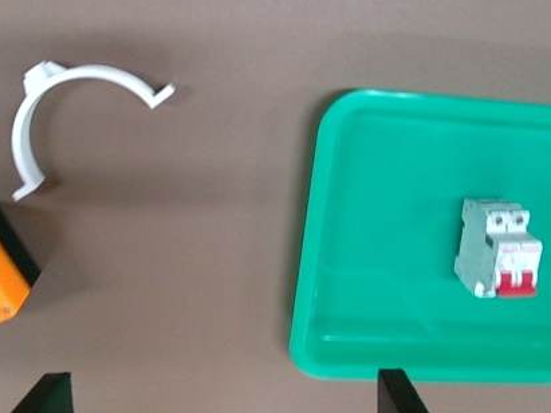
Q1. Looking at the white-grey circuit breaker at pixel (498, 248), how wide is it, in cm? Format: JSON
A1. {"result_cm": 6.7}

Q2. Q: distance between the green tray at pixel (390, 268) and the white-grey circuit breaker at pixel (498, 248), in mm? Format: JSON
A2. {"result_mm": 100}

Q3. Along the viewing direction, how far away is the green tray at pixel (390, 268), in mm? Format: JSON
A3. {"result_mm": 472}

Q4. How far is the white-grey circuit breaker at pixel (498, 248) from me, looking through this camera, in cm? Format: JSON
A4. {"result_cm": 40.0}

